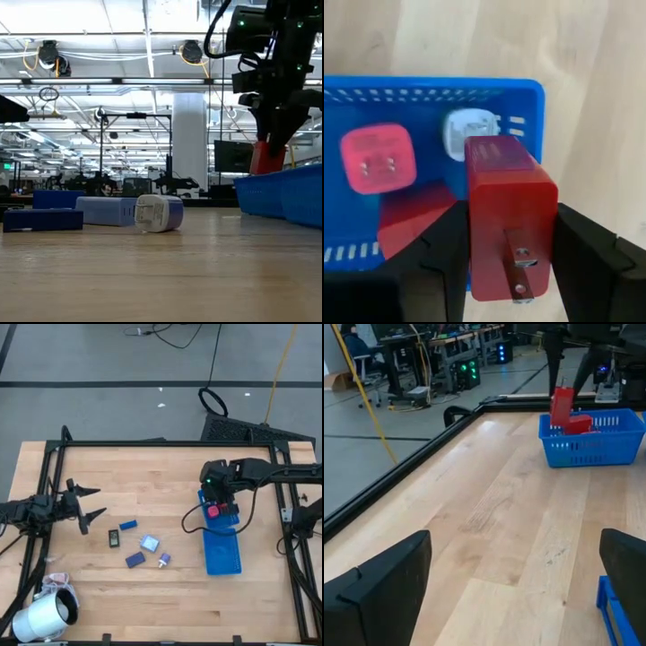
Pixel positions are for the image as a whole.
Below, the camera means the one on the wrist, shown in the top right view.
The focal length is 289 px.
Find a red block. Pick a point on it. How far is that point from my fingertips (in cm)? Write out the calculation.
Where the fingertips would meet: at (506, 210), depth ~ 10.9 cm
Red block: at (506, 215), depth ~ 8.9 cm
Ahead = object depth - fingertip depth = 8.9 - 10.9 = -2.0 cm
Right of the fingertips ~ -0.2 cm
Down from the fingertips ~ -0.2 cm
Straight-line distance = sqrt(ahead**2 + right**2 + down**2) = sqrt((-2.0)**2 + (-0.2)**2 + (-0.2)**2) = 2.0 cm
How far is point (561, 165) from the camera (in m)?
0.222
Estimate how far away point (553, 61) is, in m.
0.205
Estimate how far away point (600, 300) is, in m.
0.065
